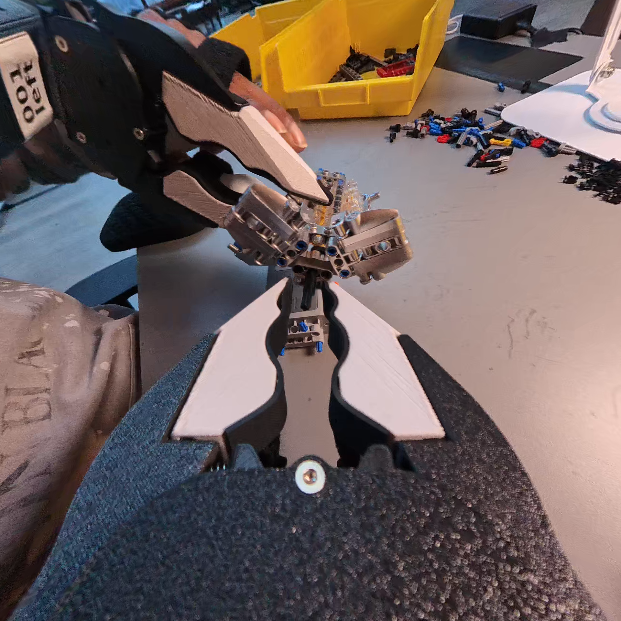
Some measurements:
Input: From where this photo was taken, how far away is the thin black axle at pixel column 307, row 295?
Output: 0.152 m
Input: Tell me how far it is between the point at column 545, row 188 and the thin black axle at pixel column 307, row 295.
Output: 0.285 m
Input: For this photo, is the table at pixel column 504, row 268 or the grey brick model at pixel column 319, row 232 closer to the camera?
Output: the grey brick model
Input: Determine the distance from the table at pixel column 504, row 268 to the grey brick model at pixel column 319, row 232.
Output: 0.184 m
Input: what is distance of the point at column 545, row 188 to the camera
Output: 0.261 m
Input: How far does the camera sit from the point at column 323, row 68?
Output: 0.492 m
